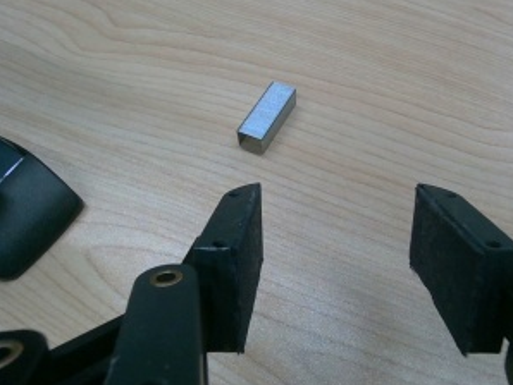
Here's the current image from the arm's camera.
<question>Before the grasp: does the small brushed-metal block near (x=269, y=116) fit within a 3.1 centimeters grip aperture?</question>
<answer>yes</answer>
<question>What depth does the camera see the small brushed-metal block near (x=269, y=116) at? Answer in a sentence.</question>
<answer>The z-distance from the camera to the small brushed-metal block near (x=269, y=116) is 166 millimeters.</answer>
